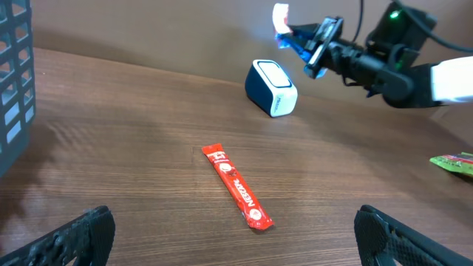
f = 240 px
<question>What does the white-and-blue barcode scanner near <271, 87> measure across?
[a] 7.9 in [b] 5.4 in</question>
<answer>[b]</answer>
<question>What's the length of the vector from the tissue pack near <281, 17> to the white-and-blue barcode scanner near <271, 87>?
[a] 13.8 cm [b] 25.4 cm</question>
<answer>[a]</answer>
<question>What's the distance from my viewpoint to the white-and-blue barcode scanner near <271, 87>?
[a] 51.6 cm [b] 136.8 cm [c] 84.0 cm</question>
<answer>[a]</answer>
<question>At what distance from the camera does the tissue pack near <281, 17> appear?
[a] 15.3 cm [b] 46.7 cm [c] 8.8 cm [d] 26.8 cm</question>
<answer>[b]</answer>
